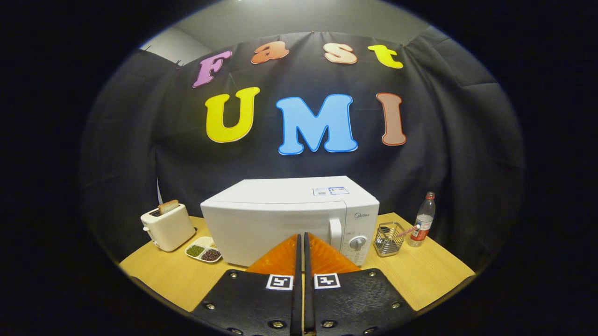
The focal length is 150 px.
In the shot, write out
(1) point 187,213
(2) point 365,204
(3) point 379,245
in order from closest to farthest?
(2) point 365,204 < (3) point 379,245 < (1) point 187,213

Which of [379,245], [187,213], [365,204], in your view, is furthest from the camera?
[187,213]

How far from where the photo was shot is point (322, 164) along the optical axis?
2.118 ft

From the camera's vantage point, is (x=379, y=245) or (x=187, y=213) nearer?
(x=379, y=245)

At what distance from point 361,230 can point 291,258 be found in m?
0.235

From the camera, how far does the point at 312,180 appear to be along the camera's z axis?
1.577 ft

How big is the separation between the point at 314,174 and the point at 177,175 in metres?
0.757

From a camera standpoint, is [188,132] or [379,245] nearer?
[379,245]

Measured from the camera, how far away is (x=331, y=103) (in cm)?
59.5

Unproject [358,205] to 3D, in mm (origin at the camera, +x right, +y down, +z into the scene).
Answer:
(103, 67, 270)

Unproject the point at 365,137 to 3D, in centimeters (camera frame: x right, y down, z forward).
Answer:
(26.7, -18.1, 60.6)

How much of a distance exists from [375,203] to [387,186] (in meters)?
0.430

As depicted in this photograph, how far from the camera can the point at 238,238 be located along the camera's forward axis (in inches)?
11.53

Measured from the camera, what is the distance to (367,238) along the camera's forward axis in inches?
11.34

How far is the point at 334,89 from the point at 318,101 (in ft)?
0.354

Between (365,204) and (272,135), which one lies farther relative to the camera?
(272,135)

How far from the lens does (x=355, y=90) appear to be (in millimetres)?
576

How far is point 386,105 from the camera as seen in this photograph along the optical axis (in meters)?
0.569

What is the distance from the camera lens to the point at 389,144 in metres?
0.599

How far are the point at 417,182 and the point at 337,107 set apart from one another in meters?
0.552

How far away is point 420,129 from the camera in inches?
21.54

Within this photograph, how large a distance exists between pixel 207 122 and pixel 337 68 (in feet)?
2.370

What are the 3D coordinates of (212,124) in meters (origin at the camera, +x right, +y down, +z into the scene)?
(-0.456, -0.285, 0.629)
